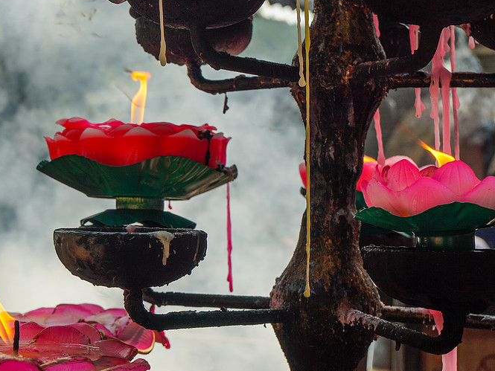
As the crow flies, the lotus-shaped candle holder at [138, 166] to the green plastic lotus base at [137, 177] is 1.2 centimeters.
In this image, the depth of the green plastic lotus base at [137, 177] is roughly 61.7 centimeters.
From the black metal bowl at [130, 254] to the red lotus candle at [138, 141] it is 8.3 centimeters.
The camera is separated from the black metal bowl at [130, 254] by 56.3 centimeters.
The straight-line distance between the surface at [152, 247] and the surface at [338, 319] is 15.0 centimeters.
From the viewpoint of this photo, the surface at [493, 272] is 51.9 centimeters away.
